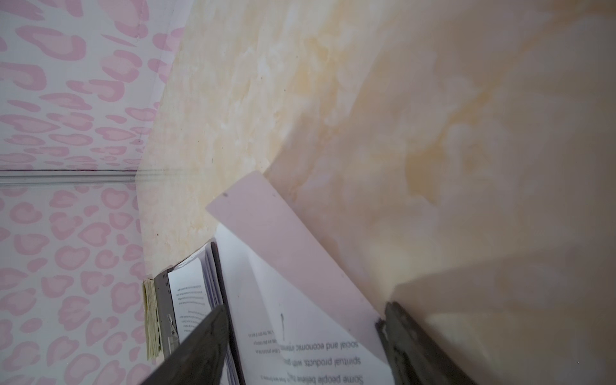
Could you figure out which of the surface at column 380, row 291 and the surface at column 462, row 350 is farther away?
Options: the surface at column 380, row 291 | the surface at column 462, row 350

the surface at column 380, row 291

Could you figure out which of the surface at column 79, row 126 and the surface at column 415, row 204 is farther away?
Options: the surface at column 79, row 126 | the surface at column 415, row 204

the surface at column 79, row 126

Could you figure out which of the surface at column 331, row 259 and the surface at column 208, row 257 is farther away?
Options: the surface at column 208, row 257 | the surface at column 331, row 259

the surface at column 208, row 257

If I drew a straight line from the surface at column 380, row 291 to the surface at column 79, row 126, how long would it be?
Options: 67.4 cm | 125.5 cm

67.4 cm

